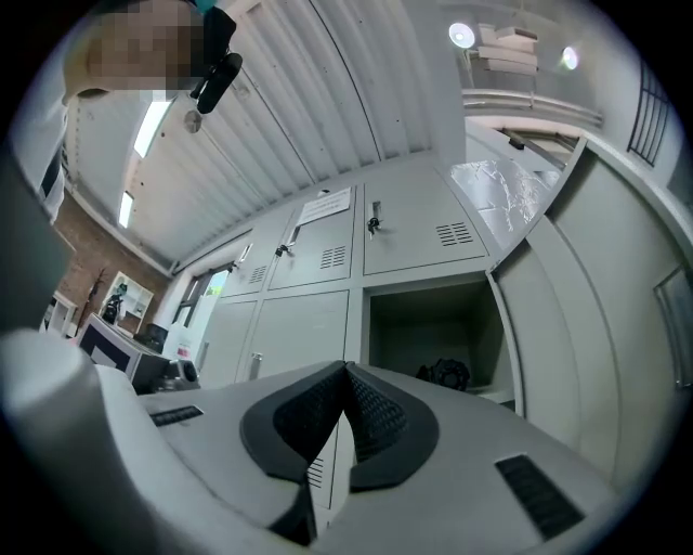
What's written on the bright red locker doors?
The locker doors are light grey rather than red, and I can't make out any writing on them beyond a paper label too small to read.

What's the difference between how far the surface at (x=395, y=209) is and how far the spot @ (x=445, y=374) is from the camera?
18.6 centimetres.

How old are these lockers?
I can't tell the lockers' age from a photo.

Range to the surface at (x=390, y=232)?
38.3 centimetres.

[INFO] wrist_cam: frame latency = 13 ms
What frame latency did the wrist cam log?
13 ms

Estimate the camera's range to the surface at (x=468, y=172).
51.1 centimetres.

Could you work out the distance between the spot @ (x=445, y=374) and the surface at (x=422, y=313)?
27.4 centimetres.

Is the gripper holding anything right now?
No, there's nothing visible between the gripper's jaws.

